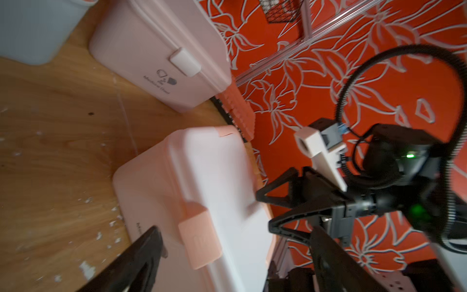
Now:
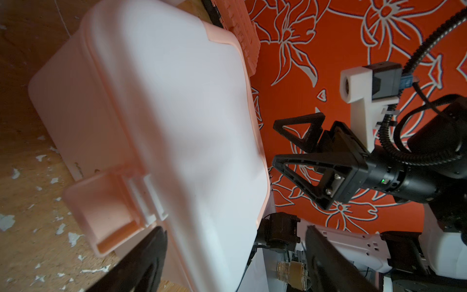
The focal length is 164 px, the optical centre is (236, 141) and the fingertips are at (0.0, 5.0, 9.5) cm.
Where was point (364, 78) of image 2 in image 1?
[315, 137]
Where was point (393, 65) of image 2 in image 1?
[331, 122]
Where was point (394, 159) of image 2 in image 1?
[363, 187]
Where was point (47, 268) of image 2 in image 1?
out of view
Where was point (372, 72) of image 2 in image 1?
[319, 131]
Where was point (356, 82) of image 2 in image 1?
[311, 141]
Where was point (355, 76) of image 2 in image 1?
[308, 138]
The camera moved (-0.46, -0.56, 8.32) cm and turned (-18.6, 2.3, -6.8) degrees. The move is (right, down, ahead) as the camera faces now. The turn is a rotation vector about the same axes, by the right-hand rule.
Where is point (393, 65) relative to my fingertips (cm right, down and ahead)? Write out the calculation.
Match in image 1: (331, 122)
Lens distortion: small
Corrected for the turn = (331, 122) rotated by (18.6, -2.3, 6.8) degrees = (335, 77)
Disparity in x = 335 - 393 = -58 px
Pixels from centre = 335 - 236 = 99 px
Depth = (focal length × move right - pixels from centre × move ahead) / disparity = (164 × (-0.46) - 99 × 8.32) / (-58) = (-75.44 - 823.68) / (-58) = -899.12 / (-58) = 15.5 cm
Right of the camera ≈ 15.0 cm
Down from the camera ≈ -6.7 cm
From the fingertips = (right, down, depth) - fingertips = (15.0, -6.7, 15.5) - (0.0, 5.0, 9.5) = (15.0, -11.7, 6.0) cm
Between the fingers? no
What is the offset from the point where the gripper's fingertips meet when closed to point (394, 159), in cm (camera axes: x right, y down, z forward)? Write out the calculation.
Match in image 1: (363, 187)
Lens distortion: small
Corrected for the turn = (363, 187) rotated by (18.6, -2.3, 6.8) degrees = (344, 145)
Disparity in x = 344 - 394 = -50 px
Pixels from centre = 344 - 236 = 108 px
Depth = (focal length × move right - pixels from centre × move ahead) / disparity = (164 × (-0.46) - 108 × 8.32) / (-50) = (-75.44 - 898.56) / (-50) = -974 / (-50) = 19.5 cm
Right of the camera ≈ 19.0 cm
Down from the camera ≈ 2.0 cm
From the fingertips = (right, down, depth) - fingertips = (19.0, 2.0, 19.5) - (0.0, 5.0, 9.5) = (19.0, -3.0, 10.0) cm
Between the fingers? no
